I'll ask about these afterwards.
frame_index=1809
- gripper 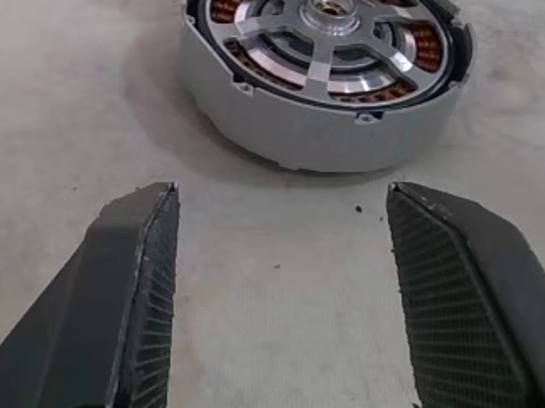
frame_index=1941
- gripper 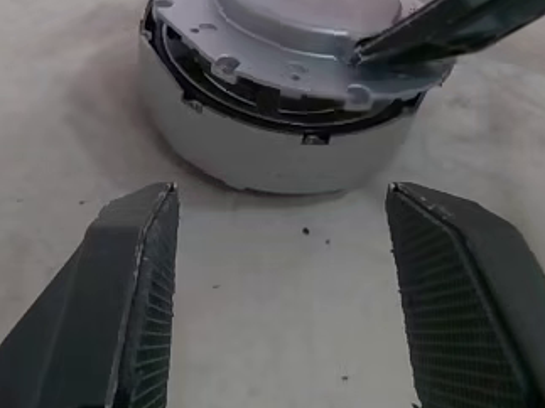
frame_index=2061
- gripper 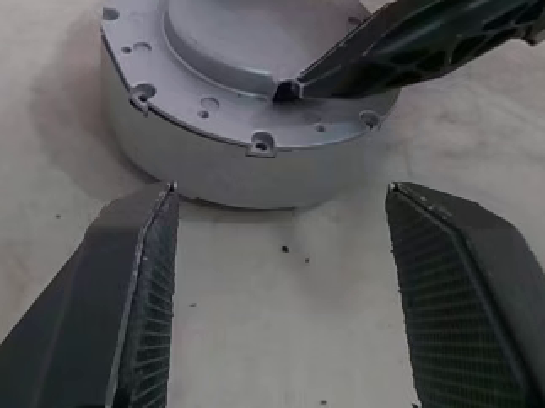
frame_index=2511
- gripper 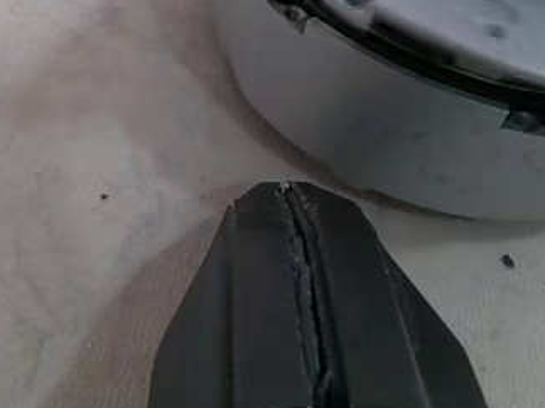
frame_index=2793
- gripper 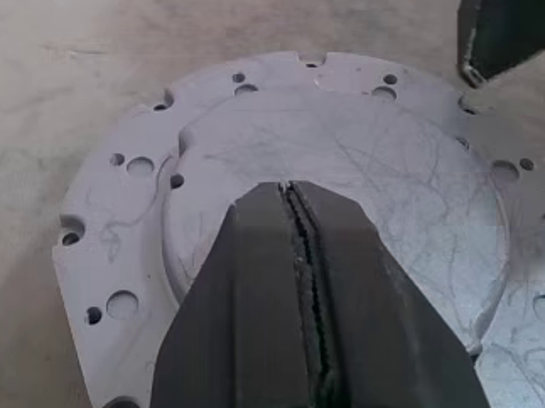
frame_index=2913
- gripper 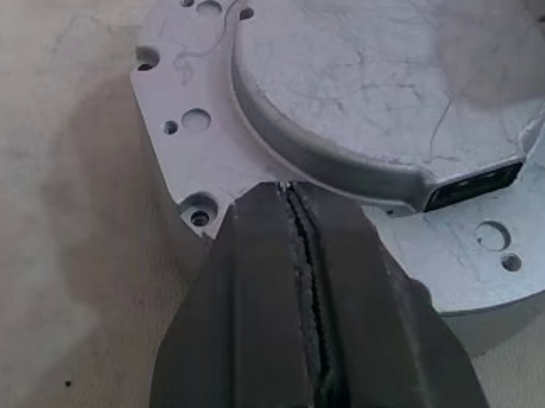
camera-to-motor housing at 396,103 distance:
0.116 m
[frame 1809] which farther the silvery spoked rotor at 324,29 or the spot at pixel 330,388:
the silvery spoked rotor at 324,29
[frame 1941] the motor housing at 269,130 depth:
0.174 m
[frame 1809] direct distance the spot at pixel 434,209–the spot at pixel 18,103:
0.150 m
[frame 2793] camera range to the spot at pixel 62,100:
0.173 m
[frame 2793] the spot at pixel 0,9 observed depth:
0.195 m
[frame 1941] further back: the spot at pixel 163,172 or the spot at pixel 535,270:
the spot at pixel 163,172
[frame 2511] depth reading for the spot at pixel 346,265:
0.072 m
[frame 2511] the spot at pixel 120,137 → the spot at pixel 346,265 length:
0.052 m
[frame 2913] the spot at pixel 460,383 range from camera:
0.064 m
